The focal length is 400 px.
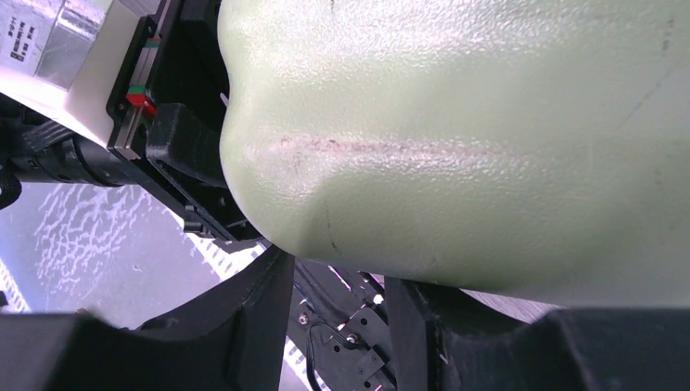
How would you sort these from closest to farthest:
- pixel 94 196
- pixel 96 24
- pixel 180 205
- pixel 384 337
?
1. pixel 96 24
2. pixel 180 205
3. pixel 384 337
4. pixel 94 196

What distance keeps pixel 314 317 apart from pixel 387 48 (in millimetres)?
329

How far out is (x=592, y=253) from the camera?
0.239 feet

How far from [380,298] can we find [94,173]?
0.24 meters

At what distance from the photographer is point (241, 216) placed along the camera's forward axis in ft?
0.71

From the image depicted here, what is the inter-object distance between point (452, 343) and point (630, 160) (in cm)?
4.2

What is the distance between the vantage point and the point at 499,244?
0.253 feet

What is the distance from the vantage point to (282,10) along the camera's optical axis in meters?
0.09

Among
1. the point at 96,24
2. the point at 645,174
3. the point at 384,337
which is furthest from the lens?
the point at 384,337

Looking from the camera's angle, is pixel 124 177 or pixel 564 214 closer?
pixel 564 214

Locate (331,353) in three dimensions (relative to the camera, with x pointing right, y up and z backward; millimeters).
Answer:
(-12, -144, -365)

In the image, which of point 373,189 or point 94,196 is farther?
point 94,196

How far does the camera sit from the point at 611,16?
0.06m

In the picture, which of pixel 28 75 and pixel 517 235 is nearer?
pixel 517 235

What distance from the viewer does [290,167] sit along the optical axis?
88mm

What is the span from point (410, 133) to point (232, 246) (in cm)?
36.7

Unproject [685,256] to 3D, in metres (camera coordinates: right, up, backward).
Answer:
(0.059, -0.011, -0.069)

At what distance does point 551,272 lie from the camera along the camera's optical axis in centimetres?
7.8

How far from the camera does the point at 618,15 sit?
6.2 cm

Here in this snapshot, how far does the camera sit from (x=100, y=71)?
0.481 ft

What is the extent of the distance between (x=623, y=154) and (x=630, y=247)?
0.02 metres

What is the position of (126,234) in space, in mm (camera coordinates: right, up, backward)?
(-269, -48, -490)
